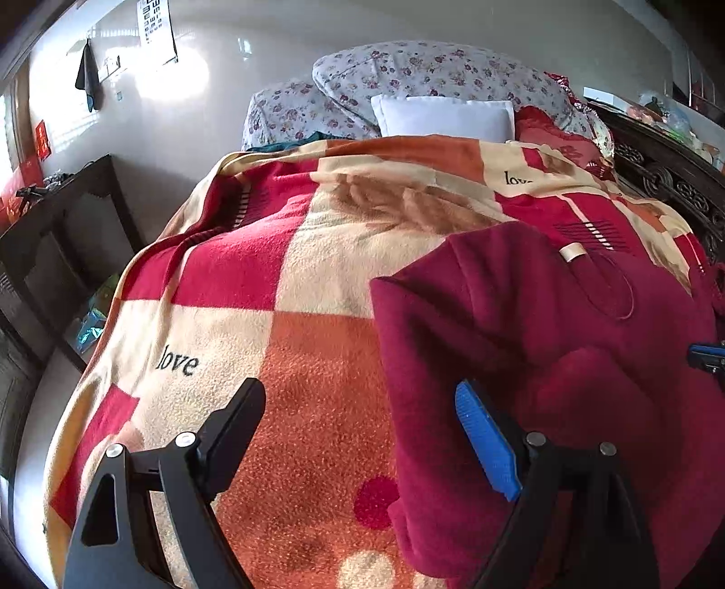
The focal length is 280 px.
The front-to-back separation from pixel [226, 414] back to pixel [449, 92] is 525 millimetres.
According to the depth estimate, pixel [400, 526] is 114 millimetres from the camera.
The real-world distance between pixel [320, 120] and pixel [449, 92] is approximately 387 millimetres.
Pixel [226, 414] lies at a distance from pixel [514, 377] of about 152 millimetres.
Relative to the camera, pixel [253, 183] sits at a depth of 356 millimetres.
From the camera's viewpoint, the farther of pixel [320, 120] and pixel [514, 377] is pixel [320, 120].
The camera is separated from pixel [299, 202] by 286 millimetres.
